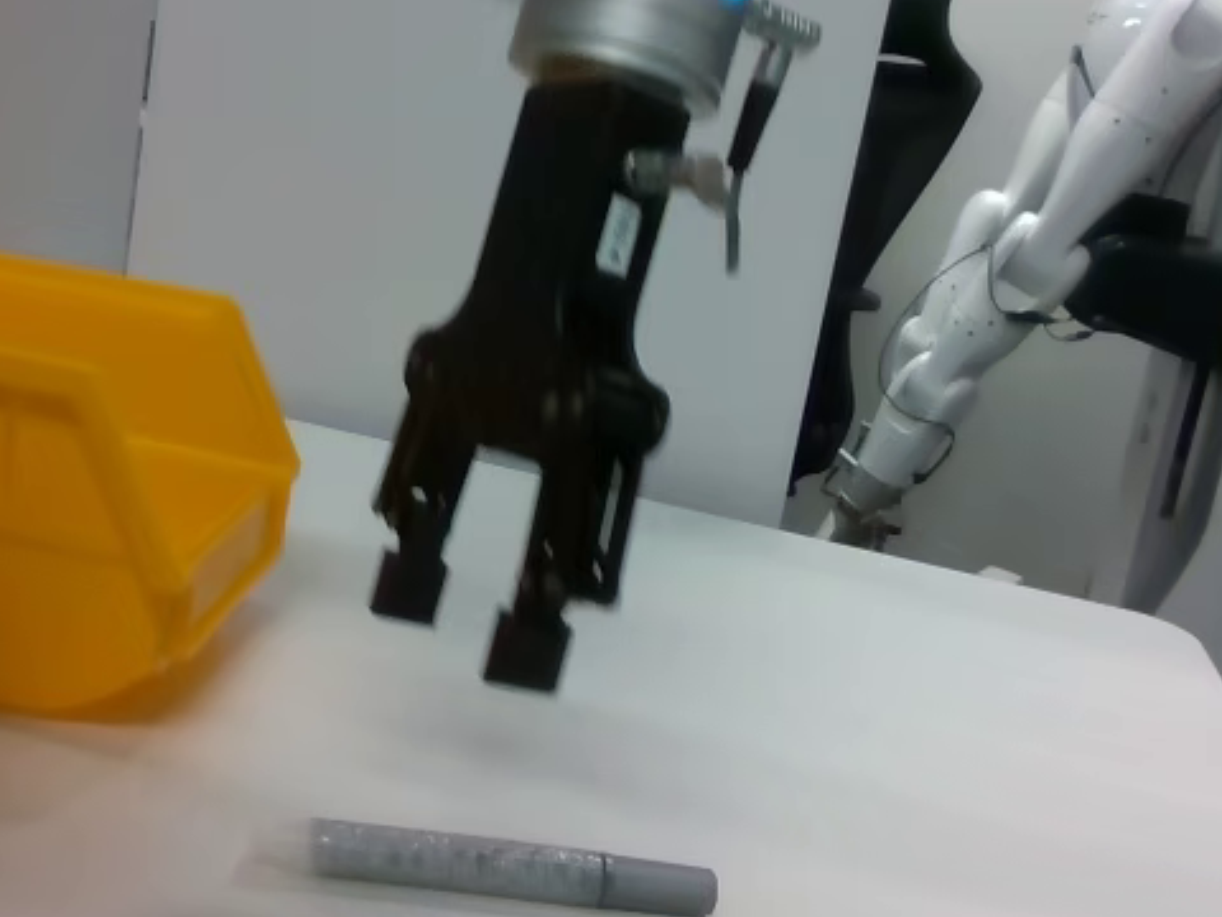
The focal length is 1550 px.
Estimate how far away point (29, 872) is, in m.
0.415
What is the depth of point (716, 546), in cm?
77.3
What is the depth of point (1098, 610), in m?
0.764
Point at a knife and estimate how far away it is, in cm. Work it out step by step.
Pixel: (512, 872)
Opposite edges: (310, 846), (717, 894)
Apparent span = sqrt((717 - 310)^2 + (894 - 846)^2) = 410 px
True span: about 11.5 cm
Distance = focal length * true span / apparent span = 1550 * 11.5 / 410 = 43.5 cm
